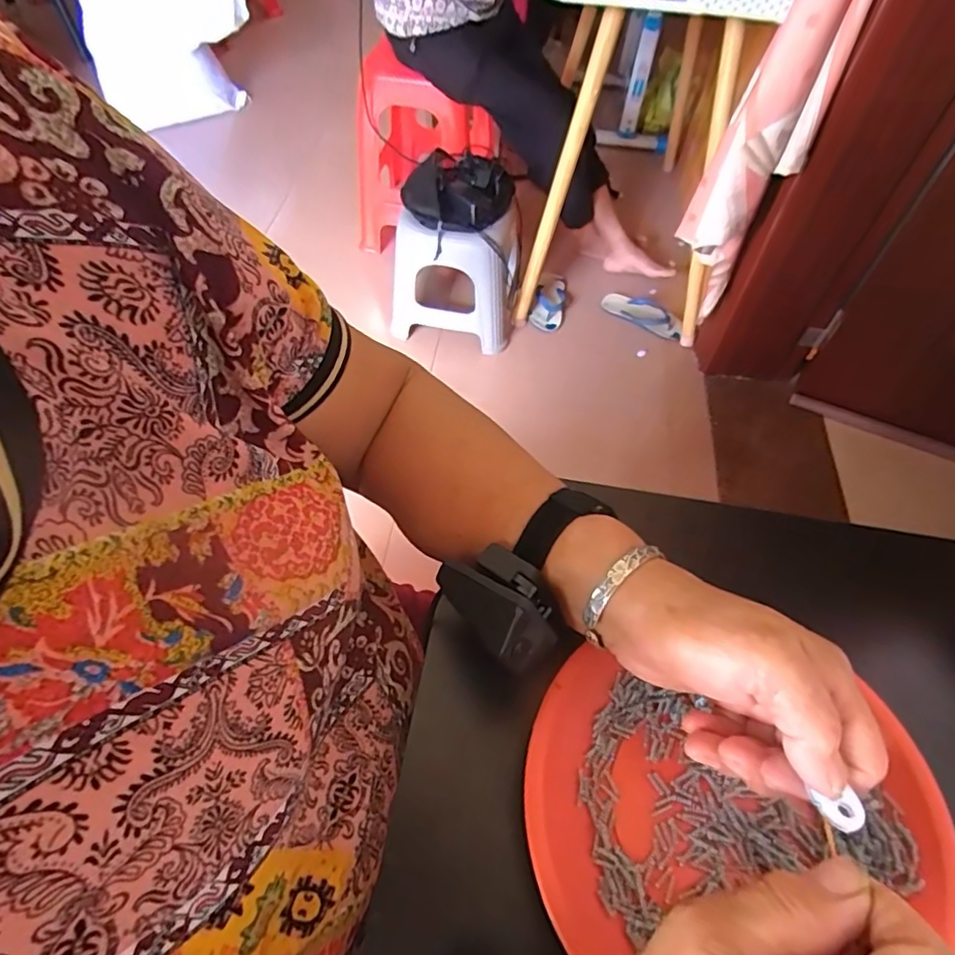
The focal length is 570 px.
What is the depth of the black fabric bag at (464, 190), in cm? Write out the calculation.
Edge pixels: (400, 192), (514, 191)
Real size ≈ 26.8 cm
Size in the image = √((514 − 400)² + (192 − 191)²) = 114 px
Distance = focal length × real size / size in the image = 570 × 26.8 / 114 = 134.0 cm
